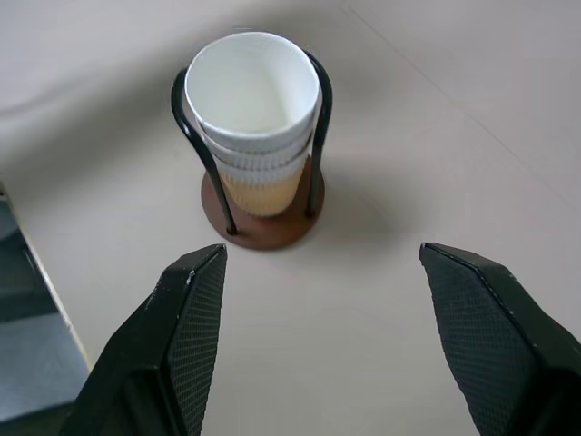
Relative to the camera, the point at (410, 236) sits at a depth of 31.3 centimetres.
Relative to the camera, the point at (248, 226) sits at a depth of 30.0 centimetres.
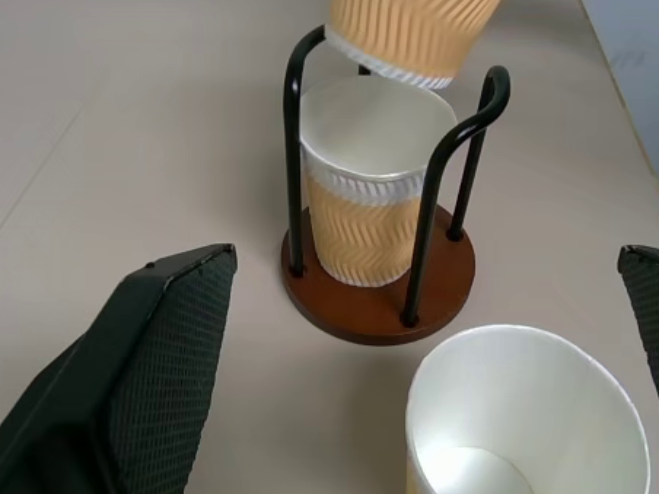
Relative to the camera, the point at (527, 378) sits at a depth of 20.5 centimetres.
Relative to the camera, the point at (18, 249) sits at a depth of 32.9 centimetres.
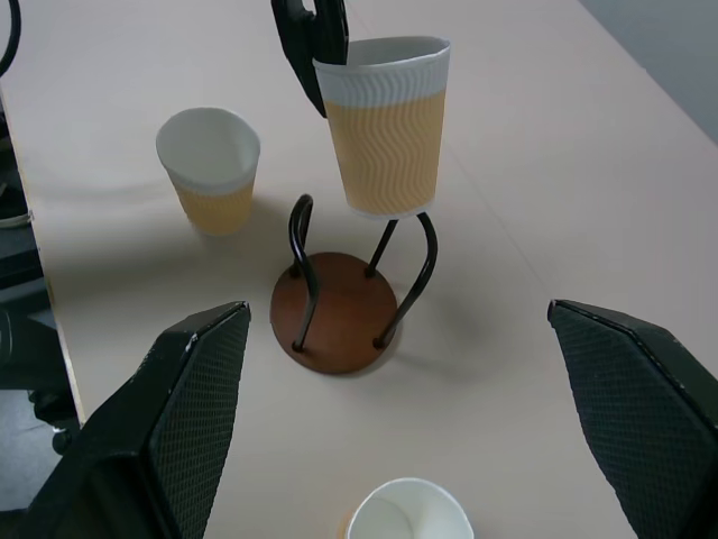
Relative to the camera, the point at (386, 167) sits at a depth of 23.4 centimetres.
Relative to the camera, the point at (88, 381) sits at a depth of 30.2 centimetres.
